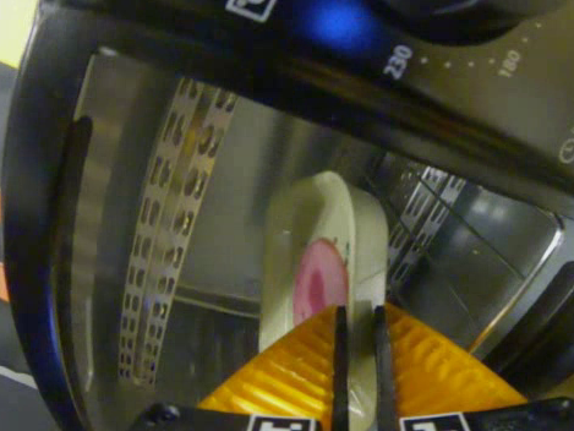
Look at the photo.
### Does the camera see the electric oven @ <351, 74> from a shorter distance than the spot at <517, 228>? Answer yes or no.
yes

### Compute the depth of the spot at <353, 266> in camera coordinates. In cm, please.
approx. 14.1 centimetres

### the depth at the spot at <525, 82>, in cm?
approx. 6.0 centimetres

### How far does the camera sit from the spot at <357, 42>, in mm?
approx. 55 millimetres

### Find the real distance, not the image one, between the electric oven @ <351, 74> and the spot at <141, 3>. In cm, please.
approx. 3.7 centimetres

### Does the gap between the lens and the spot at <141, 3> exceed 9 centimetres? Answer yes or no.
no

